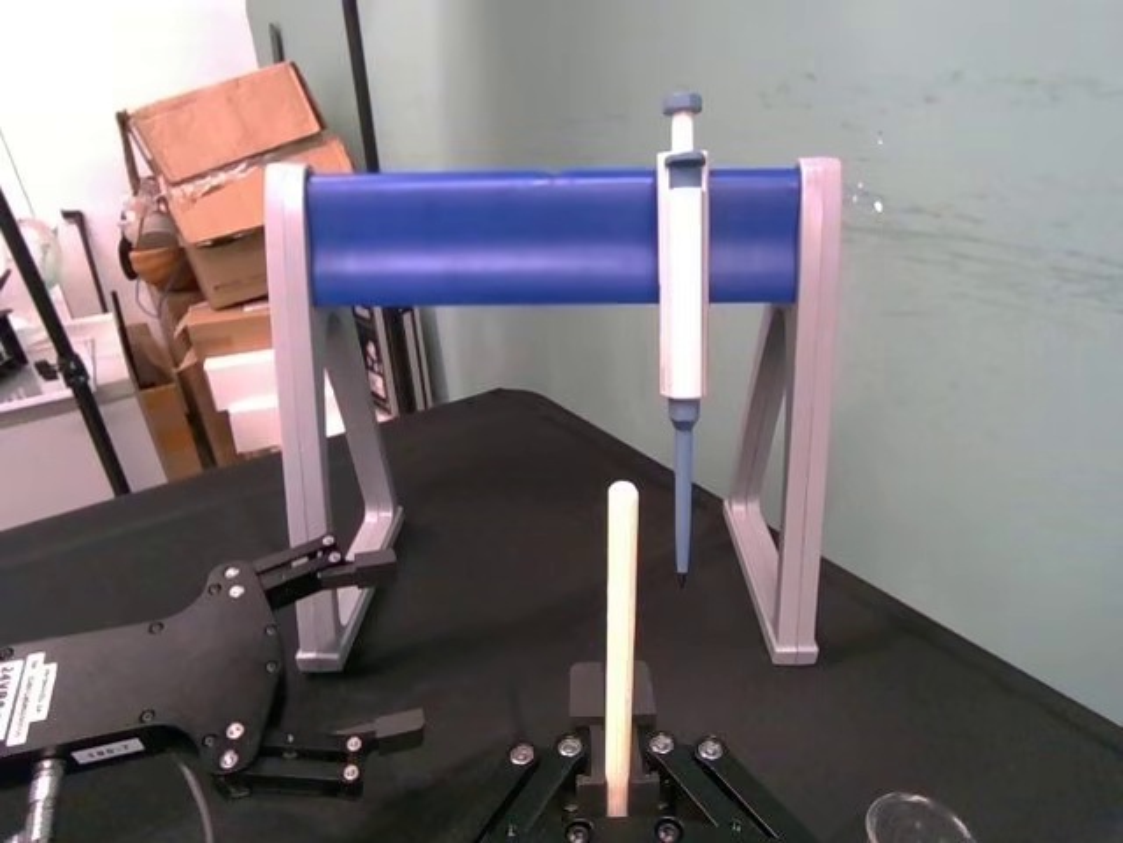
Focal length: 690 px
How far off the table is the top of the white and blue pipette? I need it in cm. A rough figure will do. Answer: 30 cm
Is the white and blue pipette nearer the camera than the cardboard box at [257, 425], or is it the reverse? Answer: The white and blue pipette
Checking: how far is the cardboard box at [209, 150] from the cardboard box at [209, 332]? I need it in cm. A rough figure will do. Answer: 39 cm
